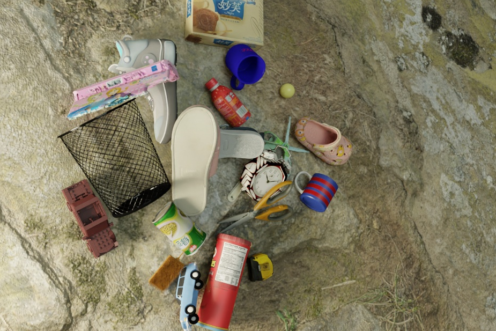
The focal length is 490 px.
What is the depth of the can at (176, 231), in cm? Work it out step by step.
Edge pixels: (160, 210), (199, 247)
Actual size parallel to the image plane ≈ 12.6 cm
Size in pixels = sqrt((199 - 160)^2 + (247 - 210)^2) = 54 px
Depth = focal length * actual size / size in pixels = 490 * 12.6 / 54 = 114.3 cm
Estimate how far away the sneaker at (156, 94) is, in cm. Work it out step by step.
Edge pixels: (158, 38), (160, 143)
Actual size parallel to the image plane ≈ 24.9 cm
Size in pixels = sqrt((160 - 158)^2 + (143 - 38)^2) = 105 px
Depth = focal length * actual size / size in pixels = 490 * 24.9 / 105 = 116.2 cm
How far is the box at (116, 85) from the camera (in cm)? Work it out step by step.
Edge pixels: (69, 109), (177, 71)
Actual size parallel to the image plane ≈ 24.6 cm
Size in pixels = sqrt((177 - 69)^2 + (109 - 71)^2) = 114 px
Depth = focal length * actual size / size in pixels = 490 * 24.6 / 114 = 105.7 cm
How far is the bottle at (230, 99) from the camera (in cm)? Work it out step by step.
Edge pixels: (209, 80), (243, 123)
Actual size parallel to the image plane ≈ 14.1 cm
Size in pixels = sqrt((243 - 209)^2 + (123 - 80)^2) = 55 px
Depth = focal length * actual size / size in pixels = 490 * 14.1 / 55 = 125.6 cm
